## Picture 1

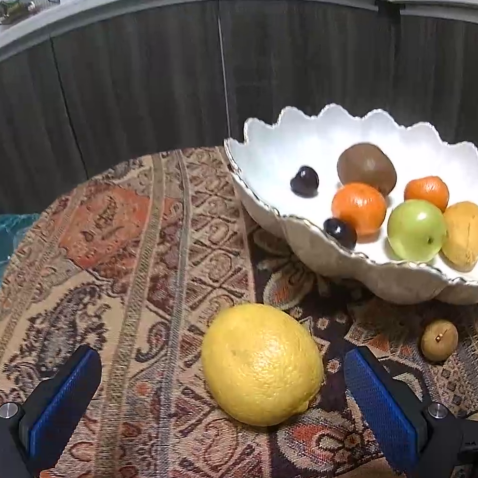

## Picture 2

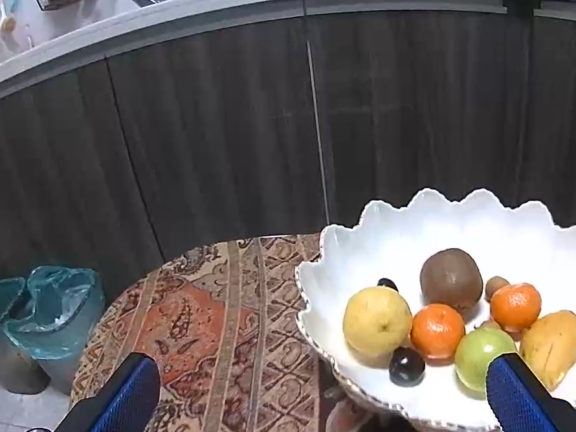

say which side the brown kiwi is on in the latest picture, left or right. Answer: Right.
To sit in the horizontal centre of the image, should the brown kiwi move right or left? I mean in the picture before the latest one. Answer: Left.
